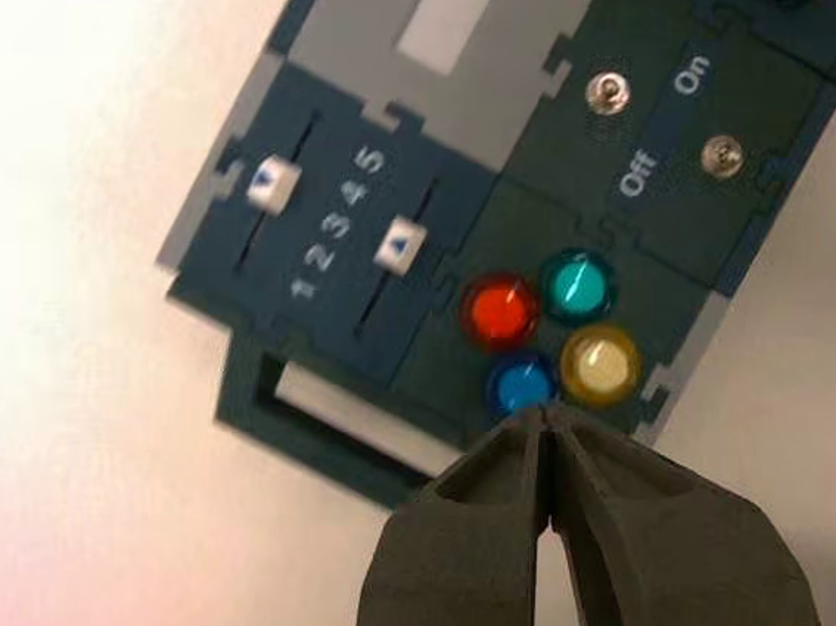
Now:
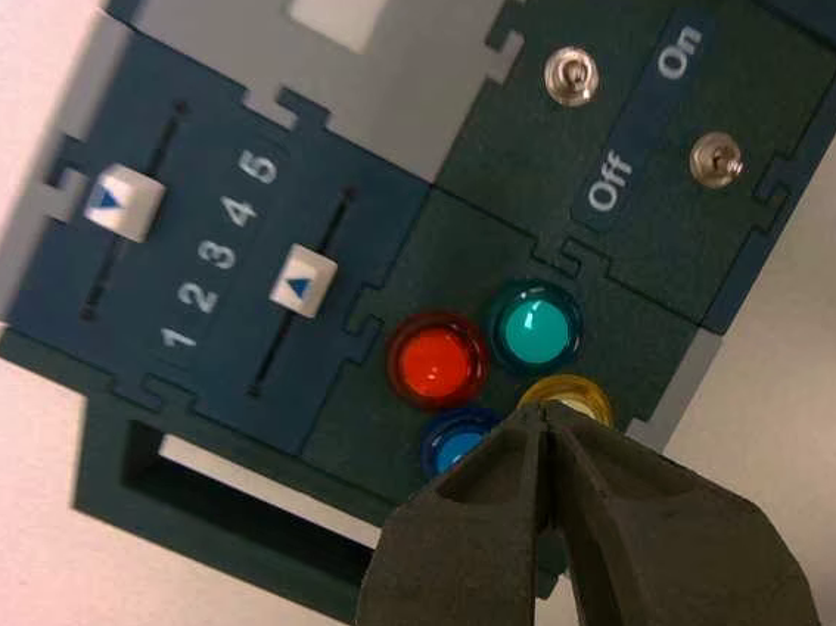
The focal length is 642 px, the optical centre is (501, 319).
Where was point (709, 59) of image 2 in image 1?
[716, 79]
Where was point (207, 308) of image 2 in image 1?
[324, 266]
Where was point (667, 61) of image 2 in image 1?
[682, 81]
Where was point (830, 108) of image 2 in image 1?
[815, 117]
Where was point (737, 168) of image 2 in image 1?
[739, 163]
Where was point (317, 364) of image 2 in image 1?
[407, 311]
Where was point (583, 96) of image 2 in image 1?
[617, 107]
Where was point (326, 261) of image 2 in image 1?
[419, 227]
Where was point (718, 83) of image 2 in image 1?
[723, 97]
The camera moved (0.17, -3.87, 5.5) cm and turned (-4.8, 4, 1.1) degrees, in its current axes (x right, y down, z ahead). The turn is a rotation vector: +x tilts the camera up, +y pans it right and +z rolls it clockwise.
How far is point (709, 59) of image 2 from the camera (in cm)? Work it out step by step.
Same point in image 1: (716, 79)
Lens distortion: small
Without the rotation = (716, 79) rotated by (4.8, -4, -1.1) degrees = (669, 18)
Parallax in y = 18 - 59 = -41 px
Pixels from centre = 18 - 319 = -301 px
Depth = (focal length * move down - pixels from centre * move ahead) / parallax = (642 * (-3.87) - (-301) * 5.5) / (-41) = (-2484.54 - (-1655.5)) / (-41) = -829.04 / (-41) = 20.2 cm
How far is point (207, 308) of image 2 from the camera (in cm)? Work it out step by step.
Same point in image 1: (324, 266)
Lens distortion: small
Without the rotation = (324, 266) rotated by (4.8, -4, -1.1) degrees = (271, 213)
Parallax in y = 213 - 308 = -95 px
Pixels from centre = 213 - 319 = -106 px
Depth = (focal length * move down - pixels from centre * move ahead) / parallax = (642 * (-3.87) - (-106) * 5.5) / (-95) = (-2484.54 - (-583)) / (-95) = -1901.54 / (-95) = 20.0 cm
